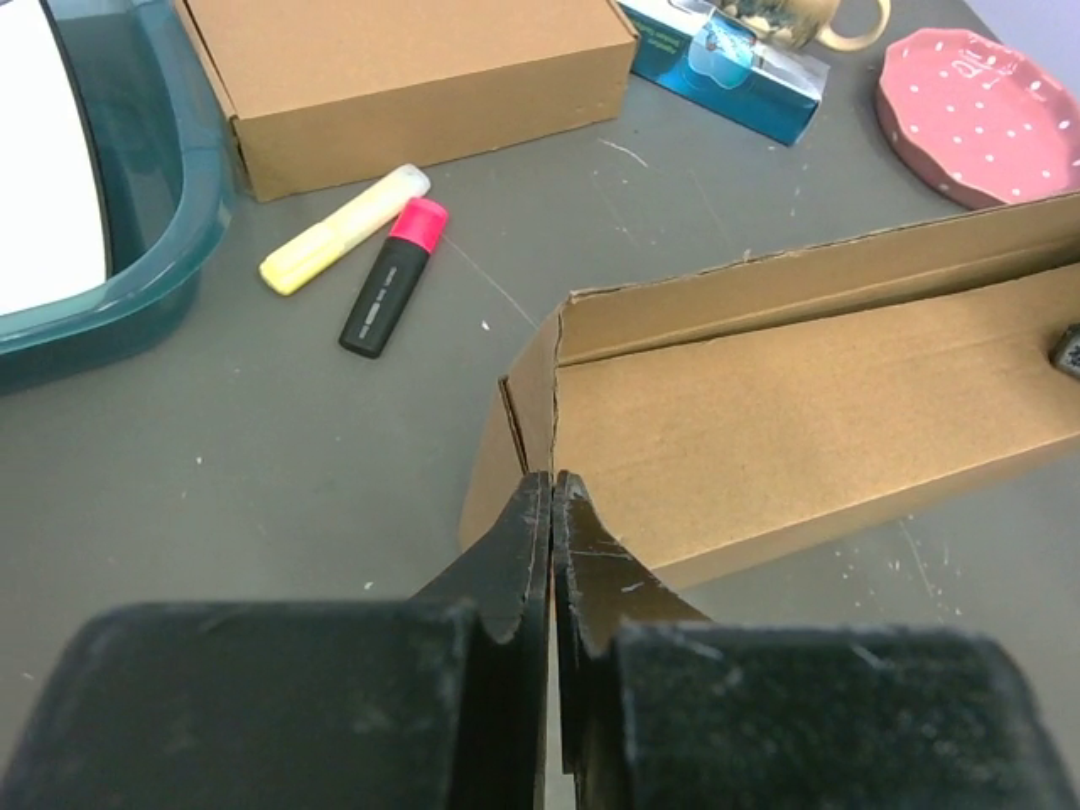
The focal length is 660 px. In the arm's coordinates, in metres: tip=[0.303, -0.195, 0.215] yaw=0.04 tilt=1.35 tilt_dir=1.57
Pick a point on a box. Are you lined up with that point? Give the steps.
Box: pixel (340, 91)
Spot straight below the gripper: (480, 626)
Gap right in the picture ≈ -0.098 m
Gap up in the picture ≈ 0.268 m
Picture right, in the arm's axes = (cos(yaw), sin(yaw)) = (cos(0.04), sin(0.04)) = (0.999, 0.040)
Picture up, in the arm's axes = (-sin(yaw), cos(yaw)) = (-0.040, 0.999)
Move = gap right × picture right + gap up × picture up = -0.098 × (0.999, 0.040) + 0.268 × (-0.040, 0.999) = (-0.109, 0.264) m
Goal = tip + move = (0.303, -0.195) + (-0.109, 0.264) = (0.194, 0.069) m
Distance to move = √((-0.109)² + 0.264²) = 0.286 m
Lined up (within 0.02 m)? 0.286 ≥ 0.02, so no
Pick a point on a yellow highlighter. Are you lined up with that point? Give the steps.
Yellow highlighter: pixel (328, 240)
Spot straight below the gripper: (480, 626)
Gap right in the picture ≈ -0.100 m
Gap up in the picture ≈ 0.204 m
Picture right, in the arm's axes = (cos(yaw), sin(yaw)) = (cos(0.04), sin(0.04)) = (0.999, 0.040)
Picture up, in the arm's axes = (-sin(yaw), cos(yaw)) = (-0.040, 0.999)
Move = gap right × picture right + gap up × picture up = -0.100 × (0.999, 0.040) + 0.204 × (-0.040, 0.999) = (-0.108, 0.200) m
Goal = tip + move = (0.303, -0.195) + (-0.108, 0.200) = (0.195, 0.005) m
Distance to move = √((-0.108)² + 0.200²) = 0.227 m
Lined up (within 0.02 m)? 0.227 ≥ 0.02, so no
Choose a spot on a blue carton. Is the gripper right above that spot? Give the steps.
Blue carton: pixel (696, 51)
Spot straight below the gripper: (480, 626)
Gap right in the picture ≈ 0.133 m
Gap up in the picture ≈ 0.401 m
Picture right, in the arm's axes = (cos(yaw), sin(yaw)) = (cos(0.04), sin(0.04)) = (0.999, 0.040)
Picture up, in the arm's axes = (-sin(yaw), cos(yaw)) = (-0.040, 0.999)
Move = gap right × picture right + gap up × picture up = 0.133 × (0.999, 0.040) + 0.401 × (-0.040, 0.999) = (0.117, 0.406) m
Goal = tip + move = (0.303, -0.195) + (0.117, 0.406) = (0.420, 0.211) m
Distance to move = √(0.117² + 0.406²) = 0.423 m
Lined up (within 0.02 m)? 0.423 ≥ 0.02, so no
